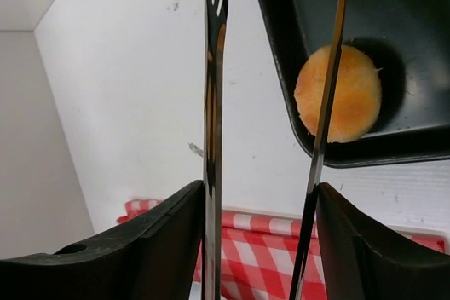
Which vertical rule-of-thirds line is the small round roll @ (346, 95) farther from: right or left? left
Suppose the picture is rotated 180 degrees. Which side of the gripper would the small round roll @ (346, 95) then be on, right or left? left
